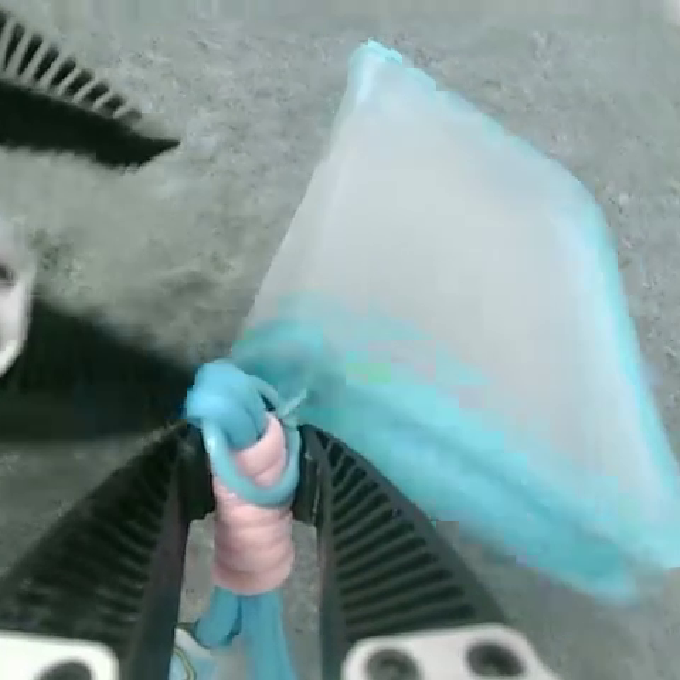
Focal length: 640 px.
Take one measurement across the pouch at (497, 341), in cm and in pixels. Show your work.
Physical size ≈ 20.0 cm
Edges: (299, 206), (679, 466)
Size in pixels = √((679 − 299)² + (466 − 206)²) = 460 px
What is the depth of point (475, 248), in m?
0.28
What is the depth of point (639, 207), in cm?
33.9
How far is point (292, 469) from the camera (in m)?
0.13
